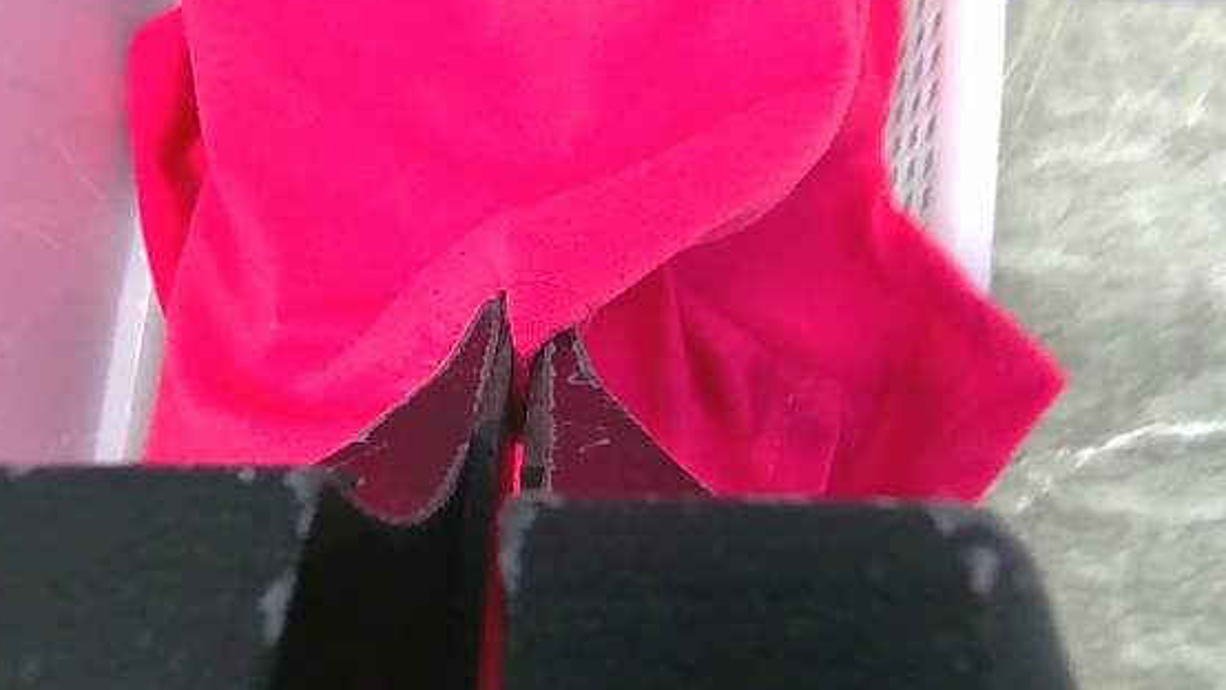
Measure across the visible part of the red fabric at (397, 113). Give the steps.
Real span ≈ 22.1 cm
Endpoints: (133, 113), (884, 113)
Span in pixels = 884 - 133 = 751 px
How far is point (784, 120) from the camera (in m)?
0.183
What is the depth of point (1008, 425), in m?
0.205
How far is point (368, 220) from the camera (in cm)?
22.6
